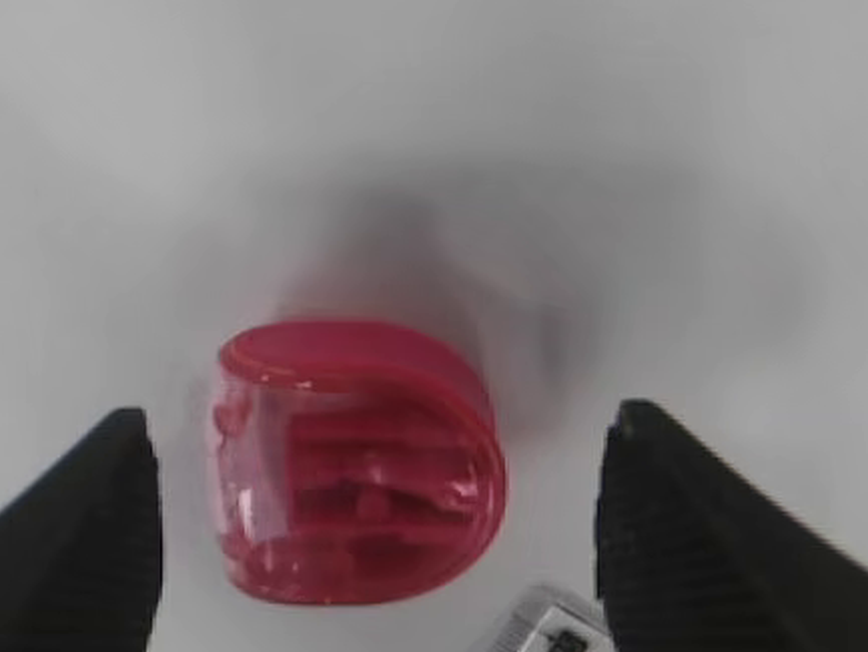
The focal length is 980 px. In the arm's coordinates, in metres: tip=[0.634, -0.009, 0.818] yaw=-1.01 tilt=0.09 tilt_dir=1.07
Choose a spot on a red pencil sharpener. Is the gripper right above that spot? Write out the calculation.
Red pencil sharpener: pixel (351, 434)
Going straight down, the gripper lands at: (376, 402)
Gap right in the picture: about -0.003 m
Gap up in the picture: about -0.004 m
Picture right, in the arm's axes = (cos(yaw), sin(yaw)) = (cos(-1.01), sin(-1.01)) = (0.532, -0.847)
Picture up, in the arm's axes = (-sin(yaw), cos(yaw)) = (0.847, 0.532)
Move = gap right * picture right + gap up * picture up = -0.003 * (0.532, -0.847) + (-0.004) * (0.847, 0.532) = (-0.005, 0.000) m
Target = tip + move = (0.634, -0.009) + (-0.005, 0.000) = (0.629, -0.009) m
Length of the move = sqrt((-0.005)^2 + 0.000^2) = 0.005 m
Lined up (within 0.02 m)? 0.005 < 0.02, so yes
